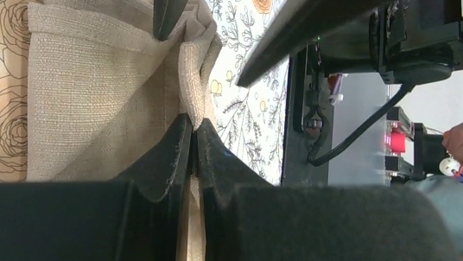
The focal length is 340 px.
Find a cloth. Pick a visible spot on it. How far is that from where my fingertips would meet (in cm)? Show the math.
Where the fingertips would meet: at (193, 123), depth ~ 14.9 cm
Cloth: at (109, 88), depth ~ 14.4 cm
Forward = object depth - fingertip depth = 14.4 - 14.9 = -0.5 cm
Right of the fingertips ~ -3.6 cm
Down from the fingertips ~ -1.5 cm
Straight-line distance = sqrt(forward**2 + right**2 + down**2) = sqrt((-0.5)**2 + (-3.6)**2 + (-1.5)**2) = 3.9 cm
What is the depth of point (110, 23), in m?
0.14
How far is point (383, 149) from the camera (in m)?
0.71
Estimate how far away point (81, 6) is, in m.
0.14
